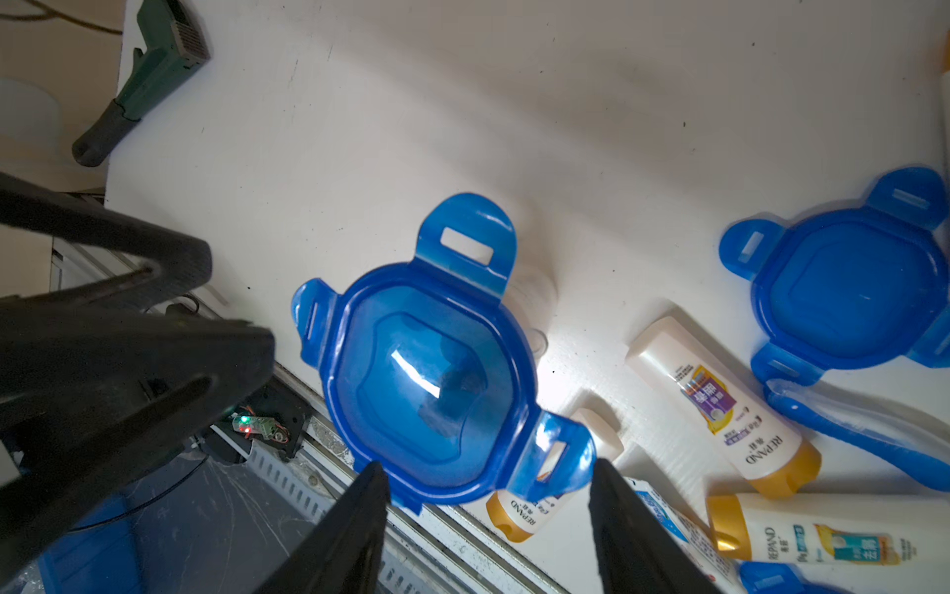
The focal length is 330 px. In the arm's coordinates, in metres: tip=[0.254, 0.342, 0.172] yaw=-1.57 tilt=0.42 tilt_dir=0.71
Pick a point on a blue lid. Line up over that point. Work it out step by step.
Blue lid: pixel (417, 349)
Going straight down, the gripper lands at: (500, 443)
Error right in the picture ≈ -0.029 m
Error up in the picture ≈ 0.028 m
Picture right, in the arm's axes = (cos(yaw), sin(yaw)) = (cos(-1.57), sin(-1.57)) = (0.001, -1.000)
Picture up, in the arm's axes = (-sin(yaw), cos(yaw)) = (1.000, 0.001)
Move = error right · picture right + error up · picture up = -0.029 · (0.001, -1.000) + 0.028 · (1.000, 0.001) = (0.028, 0.029) m
New position = tip + move = (0.254, 0.342) + (0.028, 0.029) = (0.282, 0.371) m
Distance to move = √(0.028² + 0.029²) = 0.040 m
Lined up before moving (within 0.02 m)? 0.040 ≥ 0.02, so no
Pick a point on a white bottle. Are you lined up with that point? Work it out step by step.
White bottle: pixel (519, 518)
Going straight down, the gripper lands at: (500, 443)
Error right in the picture ≈ -0.013 m, after correcting for the viewing angle (in raw pixels, the point is right of the landing spot)
Error up in the picture ≈ -0.134 m
Picture right, in the arm's axes = (cos(yaw), sin(yaw)) = (cos(-1.57), sin(-1.57)) = (0.001, -1.000)
Picture up, in the arm's axes = (-sin(yaw), cos(yaw)) = (1.000, 0.001)
Move = error right · picture right + error up · picture up = -0.013 · (0.001, -1.000) + (-0.134) · (1.000, 0.001) = (-0.134, 0.013) m
New position = tip + move = (0.254, 0.342) + (-0.134, 0.013) = (0.120, 0.355) m
Distance to move = √((-0.134)² + 0.013²) = 0.135 m
Lined up (within 0.02 m)? 0.135 ≥ 0.02, so no
